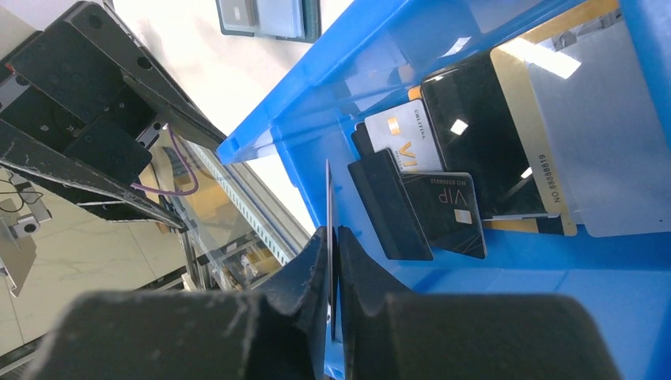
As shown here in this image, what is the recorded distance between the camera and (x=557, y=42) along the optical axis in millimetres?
141

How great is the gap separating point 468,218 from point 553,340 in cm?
18.2

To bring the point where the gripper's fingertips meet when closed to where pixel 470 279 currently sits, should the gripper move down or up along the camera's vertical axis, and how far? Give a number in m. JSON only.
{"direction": "down", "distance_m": 0.036}

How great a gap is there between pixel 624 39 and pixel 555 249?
4.05 inches

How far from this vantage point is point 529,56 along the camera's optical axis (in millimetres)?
150

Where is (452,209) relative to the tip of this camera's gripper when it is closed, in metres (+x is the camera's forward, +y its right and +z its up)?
(0.061, 0.073, 0.008)

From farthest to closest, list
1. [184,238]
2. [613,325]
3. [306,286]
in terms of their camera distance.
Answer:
[184,238] > [613,325] > [306,286]

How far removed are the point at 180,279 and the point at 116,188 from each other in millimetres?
2832

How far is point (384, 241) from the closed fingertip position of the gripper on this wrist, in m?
0.136

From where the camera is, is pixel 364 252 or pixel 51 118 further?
pixel 51 118

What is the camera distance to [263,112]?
14.5cm

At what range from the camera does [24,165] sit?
0.192 meters

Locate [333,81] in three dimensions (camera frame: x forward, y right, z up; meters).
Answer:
(0.118, -0.001, 0.039)

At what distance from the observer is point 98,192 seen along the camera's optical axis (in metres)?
0.205

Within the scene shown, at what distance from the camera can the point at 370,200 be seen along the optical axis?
0.892 feet

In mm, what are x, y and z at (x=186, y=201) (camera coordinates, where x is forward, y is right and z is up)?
(912, -401, -23)

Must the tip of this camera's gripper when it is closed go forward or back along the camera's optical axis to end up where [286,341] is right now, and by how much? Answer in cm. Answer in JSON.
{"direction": "back", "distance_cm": 10.1}

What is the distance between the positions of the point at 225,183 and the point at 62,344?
1.828 ft

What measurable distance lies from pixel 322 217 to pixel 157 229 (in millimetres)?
3015

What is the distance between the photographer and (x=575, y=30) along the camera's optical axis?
13.5cm

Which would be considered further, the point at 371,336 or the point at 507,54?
the point at 507,54

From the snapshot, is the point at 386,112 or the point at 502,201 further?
the point at 386,112

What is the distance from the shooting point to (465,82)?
6.91 inches

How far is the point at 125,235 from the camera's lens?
108.68 inches

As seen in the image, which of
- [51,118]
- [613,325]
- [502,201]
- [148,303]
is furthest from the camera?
[51,118]

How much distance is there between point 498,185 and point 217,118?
40.7 cm

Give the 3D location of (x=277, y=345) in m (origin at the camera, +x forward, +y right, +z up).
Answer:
(0.047, -0.008, -0.021)
